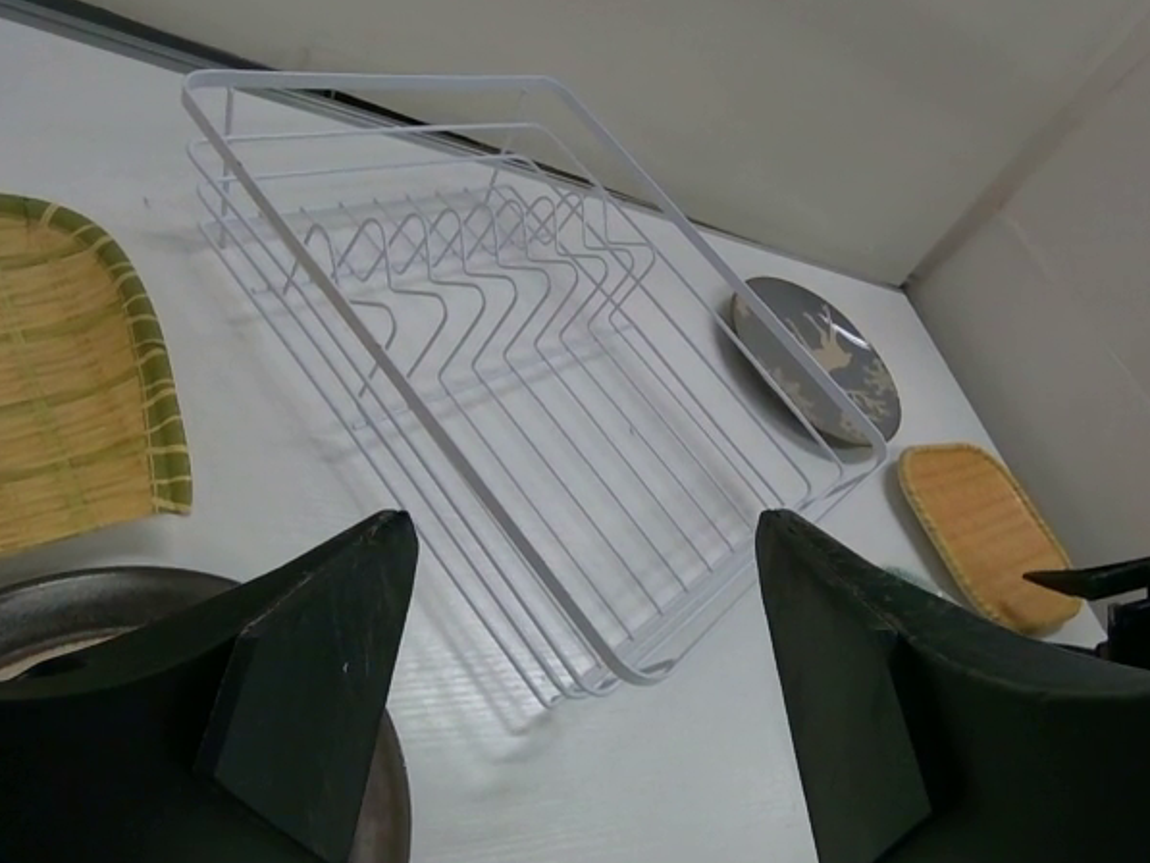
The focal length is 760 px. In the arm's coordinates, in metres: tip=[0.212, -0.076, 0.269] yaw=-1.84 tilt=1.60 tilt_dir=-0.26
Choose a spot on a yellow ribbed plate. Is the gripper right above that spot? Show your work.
Yellow ribbed plate: at (87, 424)
Where the gripper would land: (309, 829)
Gap right in the image: about -0.147 m
Gap up in the image: about 0.154 m
Image right, in the arm's axes = (cos(yaw), sin(yaw)) = (cos(-1.84), sin(-1.84)) = (-0.266, -0.964)
Image up, in the arm's axes = (-sin(yaw), cos(yaw)) = (0.964, -0.266)
Move = gap right * image right + gap up * image up = -0.147 * (-0.266, -0.964) + 0.154 * (0.964, -0.266) = (0.188, 0.101) m
Target = tip + move = (0.212, -0.076) + (0.188, 0.101) = (0.400, 0.025) m
Distance to move = sqrt(0.188^2 + 0.101^2) = 0.213 m
Lined up (within 0.02 m)? 0.213 >= 0.02, so no
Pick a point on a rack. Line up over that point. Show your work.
Rack: at (511, 334)
Where the gripper would land: (309, 829)
Gap right in the image: about 0.063 m
Gap up in the image: about 0.355 m
Image right, in the arm's axes = (cos(yaw), sin(yaw)) = (cos(-1.84), sin(-1.84)) = (-0.266, -0.964)
Image up, in the arm's axes = (-sin(yaw), cos(yaw)) = (0.964, -0.266)
Move = gap right * image right + gap up * image up = 0.063 * (-0.266, -0.964) + 0.355 * (0.964, -0.266) = (0.325, -0.155) m
Target = tip + move = (0.212, -0.076) + (0.325, -0.155) = (0.537, -0.231) m
Distance to move = sqrt(0.325^2 + (-0.155)^2) = 0.360 m
Lined up to begin with (within 0.02 m)? 0.360 >= 0.02, so no
